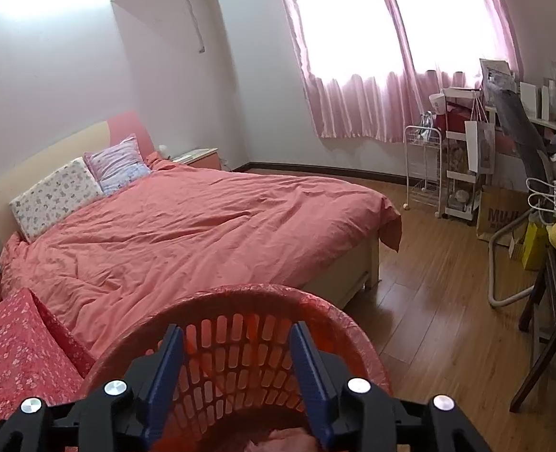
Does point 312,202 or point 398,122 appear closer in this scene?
point 312,202

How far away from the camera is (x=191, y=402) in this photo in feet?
1.071

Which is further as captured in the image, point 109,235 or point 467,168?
point 467,168

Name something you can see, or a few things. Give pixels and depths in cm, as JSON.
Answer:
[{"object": "orange basket", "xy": [354, 329], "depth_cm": 22.7}]

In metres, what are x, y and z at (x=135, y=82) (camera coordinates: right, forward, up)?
(-1.191, 2.162, 1.310)

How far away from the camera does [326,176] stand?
269.6 centimetres

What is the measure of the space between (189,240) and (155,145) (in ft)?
5.939

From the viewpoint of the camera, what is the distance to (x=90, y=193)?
1783 mm

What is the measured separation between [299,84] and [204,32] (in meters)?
1.211

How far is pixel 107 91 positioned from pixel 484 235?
2890 millimetres

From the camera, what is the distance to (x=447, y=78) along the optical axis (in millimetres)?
1571

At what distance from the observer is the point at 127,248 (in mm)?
1058

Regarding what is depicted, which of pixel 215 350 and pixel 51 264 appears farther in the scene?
pixel 51 264

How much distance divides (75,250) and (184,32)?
7.881ft

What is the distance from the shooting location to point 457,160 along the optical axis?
156.2 cm

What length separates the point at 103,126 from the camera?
6.512ft

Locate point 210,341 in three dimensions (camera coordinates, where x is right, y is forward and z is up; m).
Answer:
(-0.077, 0.322, -0.136)

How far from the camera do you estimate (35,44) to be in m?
1.393
